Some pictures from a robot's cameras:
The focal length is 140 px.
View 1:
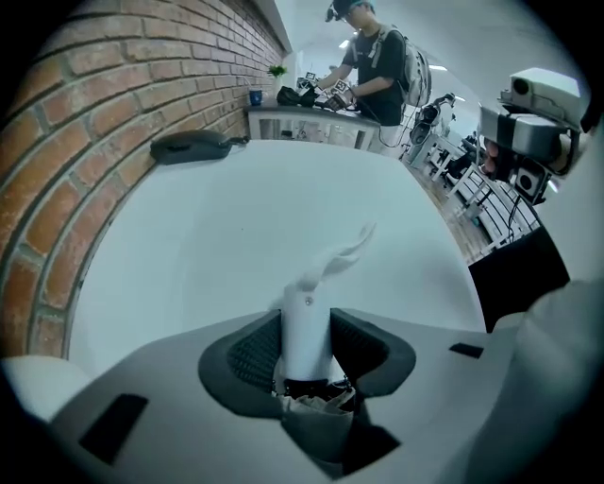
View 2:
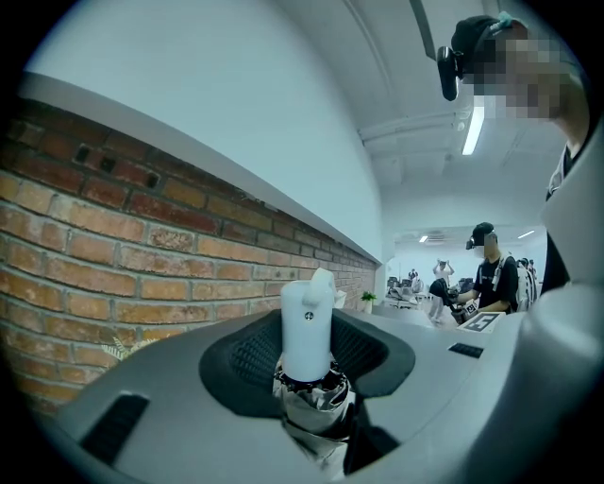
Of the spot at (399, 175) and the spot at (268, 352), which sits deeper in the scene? That's the spot at (399, 175).
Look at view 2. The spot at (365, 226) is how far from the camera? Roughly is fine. Somewhere near 1175 mm.
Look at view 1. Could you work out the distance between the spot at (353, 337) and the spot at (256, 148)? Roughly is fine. They're about 331 mm apart.
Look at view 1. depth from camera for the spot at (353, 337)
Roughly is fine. 69 mm from the camera.
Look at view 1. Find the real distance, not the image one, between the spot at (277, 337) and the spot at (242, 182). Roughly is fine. Estimated: 200 mm.
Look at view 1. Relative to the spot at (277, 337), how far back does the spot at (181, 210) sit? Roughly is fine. Looks like 68 mm.
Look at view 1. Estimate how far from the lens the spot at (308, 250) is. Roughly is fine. About 145 mm.
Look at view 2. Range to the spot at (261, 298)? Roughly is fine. Close to 458 mm.
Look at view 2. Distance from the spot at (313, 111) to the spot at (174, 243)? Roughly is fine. That's roughly 736 mm.
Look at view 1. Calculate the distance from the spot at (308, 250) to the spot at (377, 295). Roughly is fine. approx 83 mm
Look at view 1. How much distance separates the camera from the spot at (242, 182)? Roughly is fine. Looks like 193 mm.
